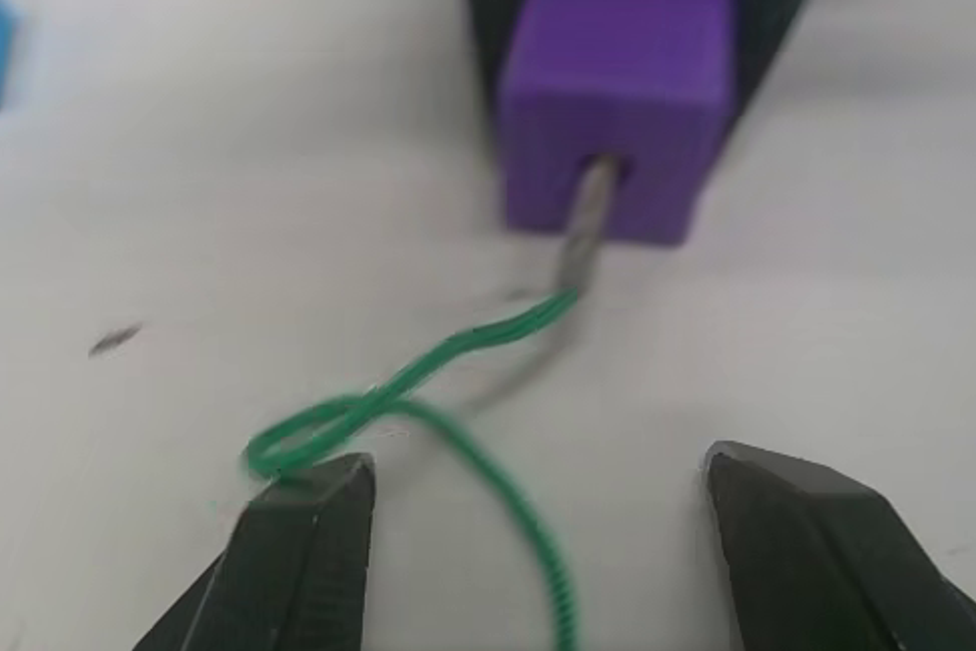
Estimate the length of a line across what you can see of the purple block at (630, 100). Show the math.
True size ≈ 3.0 cm
Edges: (499, 89), (731, 109)
Size in pixels = √((731 − 499)² + (109 − 89)²) = 233 px
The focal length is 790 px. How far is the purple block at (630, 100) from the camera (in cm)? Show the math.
Depth = focal length × true size / size in pixels = 790 × 3.0 / 233 = 10.2 cm
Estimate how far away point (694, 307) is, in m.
0.116
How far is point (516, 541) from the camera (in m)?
0.100
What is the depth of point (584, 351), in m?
0.112
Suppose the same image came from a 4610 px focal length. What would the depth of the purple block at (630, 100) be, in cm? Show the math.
Depth = focal length × true size / size in pixels = 4610 × 3.0 / 233 = 59.4 cm
